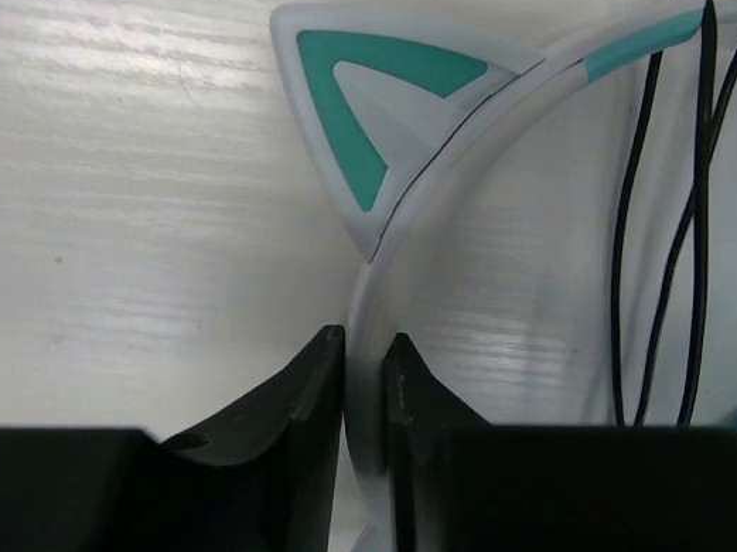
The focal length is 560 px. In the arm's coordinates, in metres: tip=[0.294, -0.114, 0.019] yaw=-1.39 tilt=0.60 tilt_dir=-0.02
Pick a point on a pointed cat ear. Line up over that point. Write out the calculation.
Pointed cat ear: pixel (382, 85)
Going straight down, the gripper lands at: (362, 340)
Gap right in the picture ≈ 0.002 m
Gap up in the picture ≈ 0.064 m
Picture right, in the arm's axes = (cos(yaw), sin(yaw)) = (cos(-1.39), sin(-1.39)) = (0.180, -0.984)
Picture up, in the arm's axes = (-sin(yaw), cos(yaw)) = (0.984, 0.180)
Move = gap right × picture right + gap up × picture up = 0.002 × (0.180, -0.984) + 0.064 × (0.984, 0.180) = (0.063, 0.010) m
Goal = tip + move = (0.294, -0.114) + (0.063, 0.010) = (0.357, -0.104) m
Distance to move = √(0.063² + 0.010²) = 0.064 m
Lined up already (within 0.02 m)? 0.064 ≥ 0.02, so no
